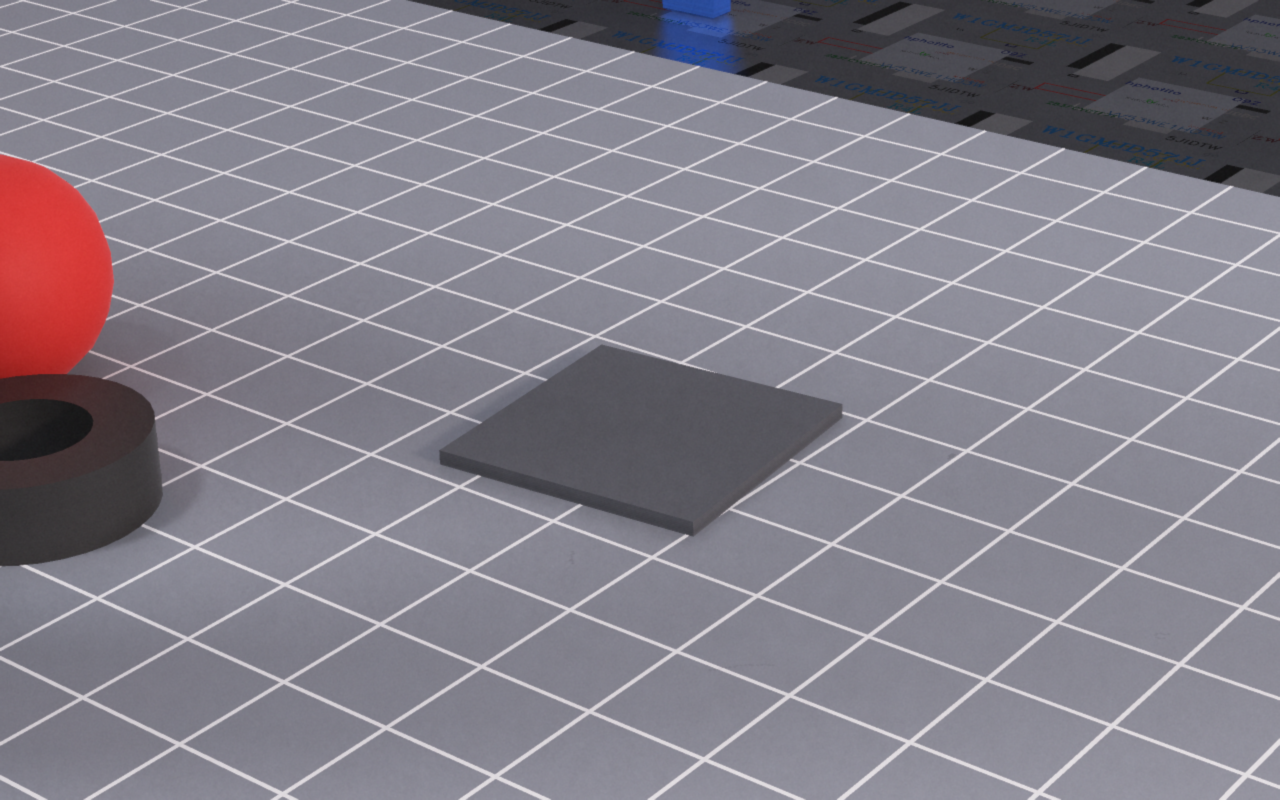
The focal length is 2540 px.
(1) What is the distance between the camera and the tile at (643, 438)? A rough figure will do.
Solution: 0.60 m
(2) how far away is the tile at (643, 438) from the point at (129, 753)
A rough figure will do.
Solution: 0.16 m
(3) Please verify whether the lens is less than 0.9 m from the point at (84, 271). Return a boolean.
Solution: true
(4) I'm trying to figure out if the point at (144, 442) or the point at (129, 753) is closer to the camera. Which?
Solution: the point at (129, 753)
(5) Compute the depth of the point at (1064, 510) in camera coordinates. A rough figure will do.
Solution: 0.57 m
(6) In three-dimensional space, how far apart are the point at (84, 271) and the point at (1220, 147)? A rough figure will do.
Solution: 2.40 m
